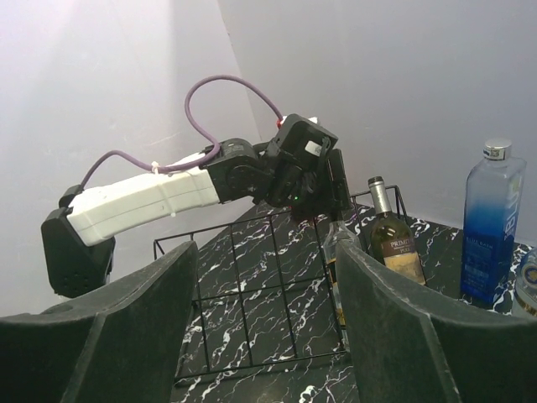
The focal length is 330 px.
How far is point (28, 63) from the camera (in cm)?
66.6
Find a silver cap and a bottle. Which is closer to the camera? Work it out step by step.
Silver cap: pixel (497, 150), depth ≈ 46.1 cm
Bottle: pixel (392, 238), depth ≈ 56.6 cm
Compare the depths: 46.1 < 56.6
Closer: silver cap
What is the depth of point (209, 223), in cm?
106.7
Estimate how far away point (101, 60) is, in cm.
75.5
